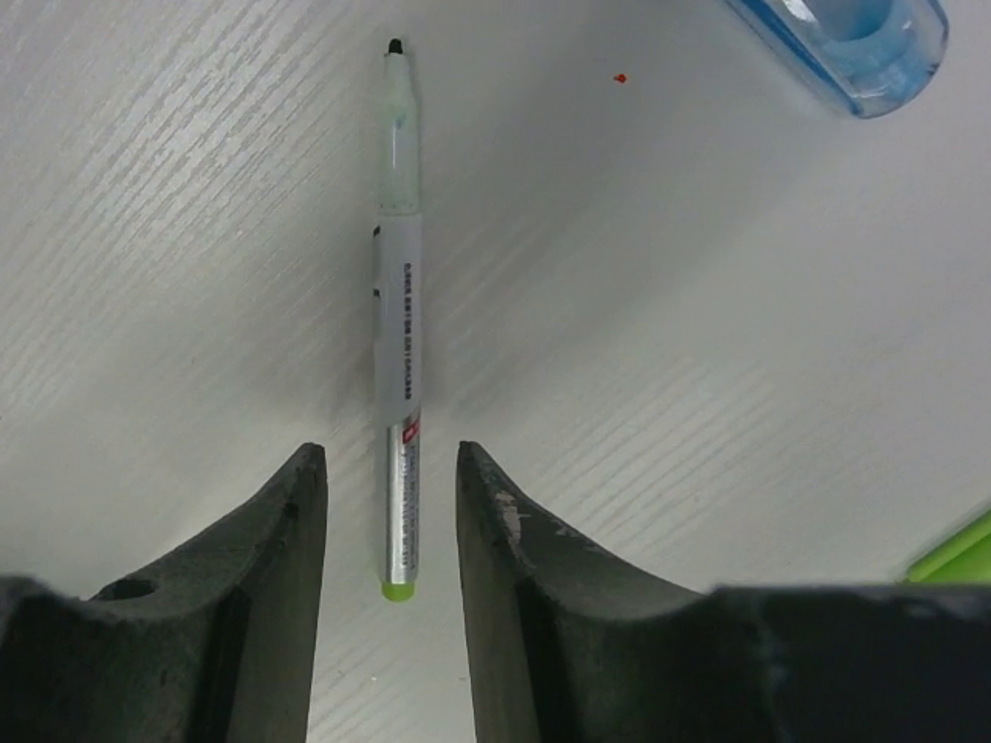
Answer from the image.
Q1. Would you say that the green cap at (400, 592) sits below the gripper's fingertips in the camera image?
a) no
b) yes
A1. b)

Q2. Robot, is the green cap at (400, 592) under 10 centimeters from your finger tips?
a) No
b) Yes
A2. b)

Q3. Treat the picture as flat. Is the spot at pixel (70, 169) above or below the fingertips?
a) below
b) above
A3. b)

